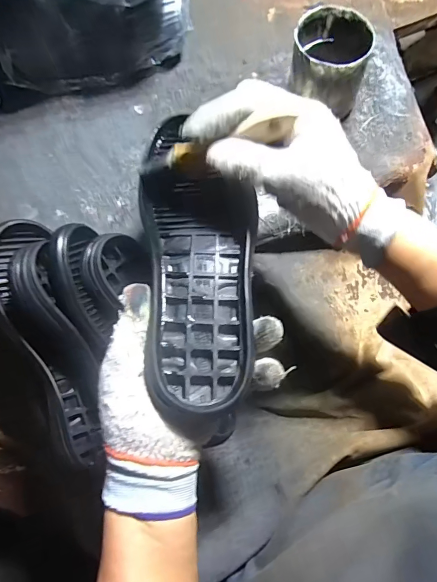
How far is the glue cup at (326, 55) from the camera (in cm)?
45.2
